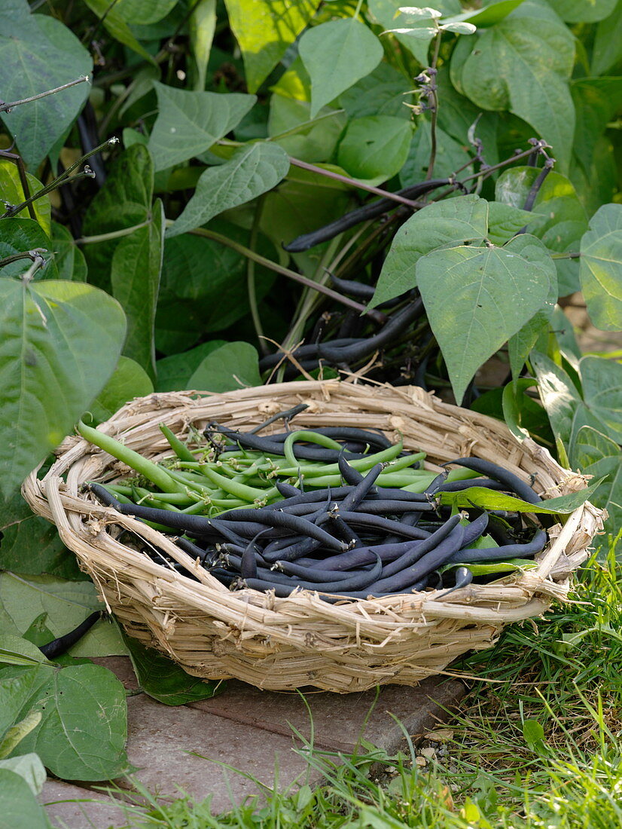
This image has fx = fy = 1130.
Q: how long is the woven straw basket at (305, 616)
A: Around 334 mm long.
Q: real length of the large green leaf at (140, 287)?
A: My estimate is 146 mm.
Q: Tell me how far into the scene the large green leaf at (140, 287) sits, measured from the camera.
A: Roughly 930 mm from the viewpoint.
